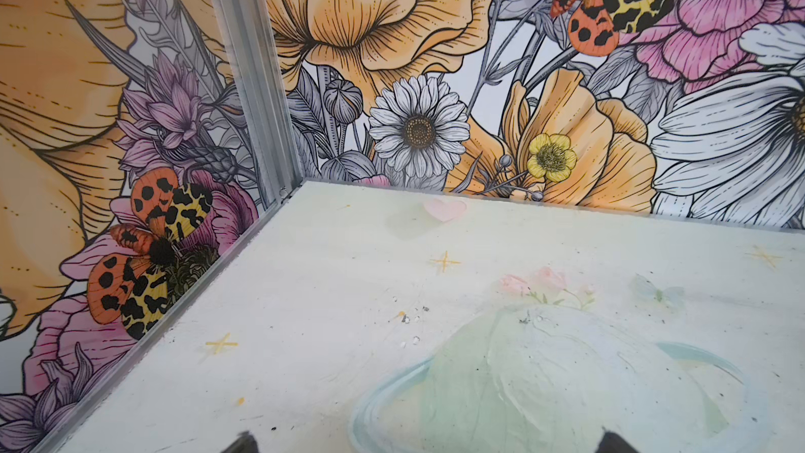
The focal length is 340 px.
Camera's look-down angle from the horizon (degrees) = 33
